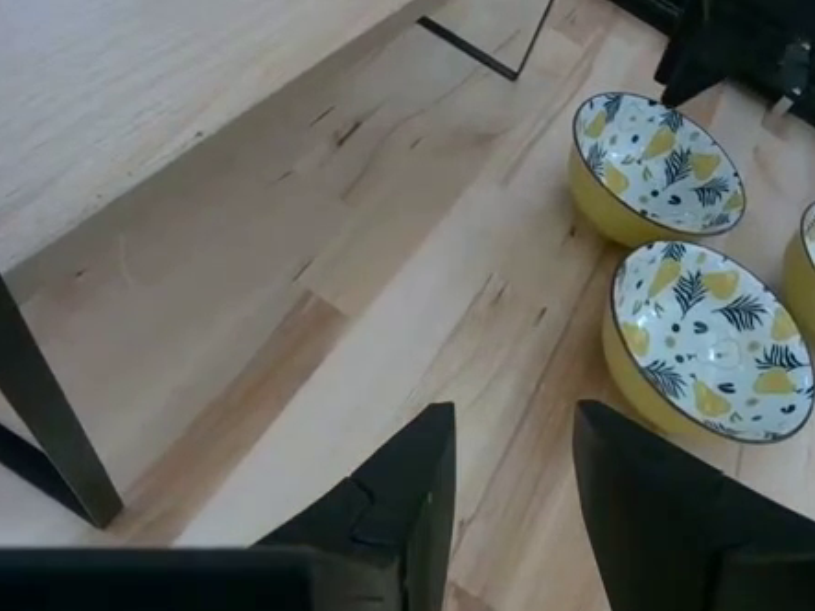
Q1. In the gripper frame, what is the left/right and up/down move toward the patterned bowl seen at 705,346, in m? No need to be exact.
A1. right by 0.13 metres; down by 0.08 metres

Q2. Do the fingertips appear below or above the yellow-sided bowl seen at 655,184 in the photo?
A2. below

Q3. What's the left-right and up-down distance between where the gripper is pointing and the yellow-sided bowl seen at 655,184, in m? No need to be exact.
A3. right by 0.12 metres; up by 0.01 metres

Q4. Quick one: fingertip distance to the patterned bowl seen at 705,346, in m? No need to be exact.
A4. around 0.28 metres

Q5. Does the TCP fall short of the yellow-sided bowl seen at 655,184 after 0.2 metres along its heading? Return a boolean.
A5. true

